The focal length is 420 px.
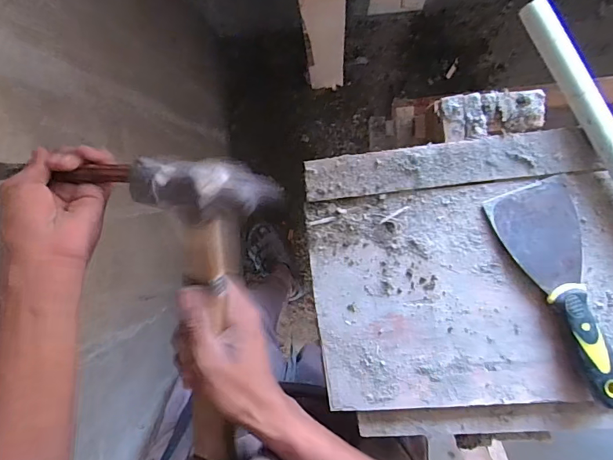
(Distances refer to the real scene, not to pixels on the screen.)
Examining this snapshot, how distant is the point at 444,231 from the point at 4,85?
47.8cm

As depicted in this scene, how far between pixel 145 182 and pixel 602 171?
0.38 m

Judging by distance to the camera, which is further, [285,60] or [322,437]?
[285,60]

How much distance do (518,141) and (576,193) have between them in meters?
0.07

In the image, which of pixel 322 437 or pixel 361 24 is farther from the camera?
pixel 361 24

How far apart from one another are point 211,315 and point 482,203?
0.26 metres

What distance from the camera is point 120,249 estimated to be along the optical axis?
0.63m

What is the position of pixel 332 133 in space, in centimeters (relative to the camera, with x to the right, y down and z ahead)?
(8.6, -32.0, 138.9)

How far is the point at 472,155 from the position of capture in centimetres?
37.3

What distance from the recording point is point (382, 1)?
3.520ft

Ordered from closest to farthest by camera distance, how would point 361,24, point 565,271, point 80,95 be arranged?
1. point 565,271
2. point 80,95
3. point 361,24

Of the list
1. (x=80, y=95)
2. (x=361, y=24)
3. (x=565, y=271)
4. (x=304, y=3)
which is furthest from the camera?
(x=361, y=24)

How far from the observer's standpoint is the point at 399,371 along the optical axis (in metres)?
0.39

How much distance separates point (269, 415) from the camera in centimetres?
32.4

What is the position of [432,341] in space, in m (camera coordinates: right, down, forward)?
(0.117, 0.104, 0.387)

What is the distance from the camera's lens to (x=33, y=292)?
29.7cm

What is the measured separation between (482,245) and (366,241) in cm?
10.3

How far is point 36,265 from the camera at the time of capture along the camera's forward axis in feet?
0.97

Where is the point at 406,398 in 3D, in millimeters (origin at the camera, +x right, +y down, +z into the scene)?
(95, 160, 393)

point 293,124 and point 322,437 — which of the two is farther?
point 293,124

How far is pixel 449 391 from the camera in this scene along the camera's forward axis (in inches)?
15.32

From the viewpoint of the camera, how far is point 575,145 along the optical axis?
36.4cm

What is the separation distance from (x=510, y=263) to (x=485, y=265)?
2.0 centimetres
